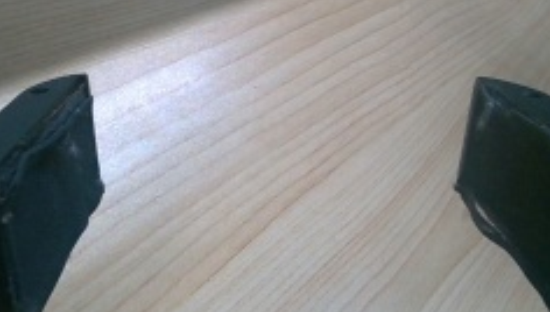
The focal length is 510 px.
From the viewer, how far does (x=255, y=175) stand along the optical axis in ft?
0.661

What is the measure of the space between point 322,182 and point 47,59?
119mm

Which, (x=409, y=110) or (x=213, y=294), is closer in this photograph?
(x=213, y=294)

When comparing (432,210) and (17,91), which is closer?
(17,91)

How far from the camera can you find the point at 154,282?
0.544 feet

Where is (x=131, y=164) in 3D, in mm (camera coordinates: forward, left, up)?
(177, 51, -3)

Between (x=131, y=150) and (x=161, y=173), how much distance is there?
14 mm

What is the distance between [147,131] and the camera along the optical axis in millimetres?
185

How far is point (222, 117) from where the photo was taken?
0.670ft

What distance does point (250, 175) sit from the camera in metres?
0.200

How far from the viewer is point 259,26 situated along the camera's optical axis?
0.235 meters

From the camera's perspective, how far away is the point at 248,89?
217 mm

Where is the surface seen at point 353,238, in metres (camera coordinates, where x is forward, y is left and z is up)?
(0.214, -0.032, -0.034)

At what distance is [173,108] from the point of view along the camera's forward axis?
0.194m

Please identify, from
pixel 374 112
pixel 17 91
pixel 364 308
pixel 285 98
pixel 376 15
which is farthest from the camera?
pixel 376 15

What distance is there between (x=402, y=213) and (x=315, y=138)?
0.052 meters

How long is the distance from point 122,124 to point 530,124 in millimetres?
135

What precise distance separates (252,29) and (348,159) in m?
0.074

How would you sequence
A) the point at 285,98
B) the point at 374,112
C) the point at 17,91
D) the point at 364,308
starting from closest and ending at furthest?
the point at 17,91 < the point at 364,308 < the point at 285,98 < the point at 374,112

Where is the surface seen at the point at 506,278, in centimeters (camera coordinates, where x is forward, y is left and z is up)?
(25.2, -11.0, -5.8)

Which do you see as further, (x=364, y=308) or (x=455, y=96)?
(x=455, y=96)

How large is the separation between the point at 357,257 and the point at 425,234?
0.043m

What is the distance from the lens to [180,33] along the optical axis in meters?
0.210
